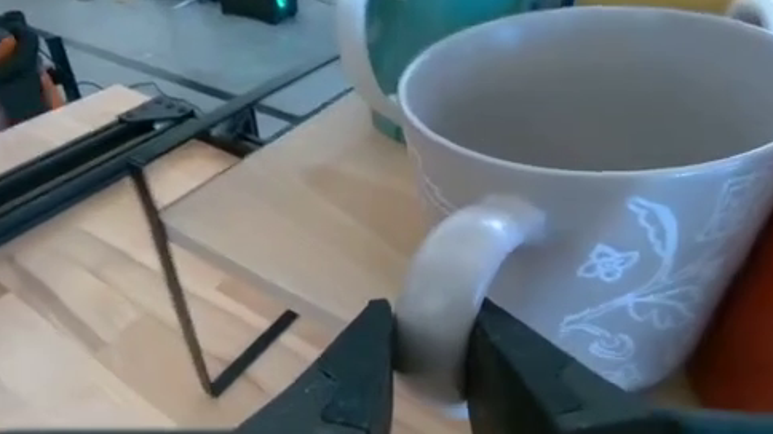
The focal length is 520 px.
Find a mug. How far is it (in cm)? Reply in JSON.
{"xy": [612, 123], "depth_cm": 18.8}
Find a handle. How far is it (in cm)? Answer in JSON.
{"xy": [473, 241], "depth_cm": 10.1}
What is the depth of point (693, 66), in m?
0.163
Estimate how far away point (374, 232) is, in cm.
22.5
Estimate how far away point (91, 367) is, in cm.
35.0
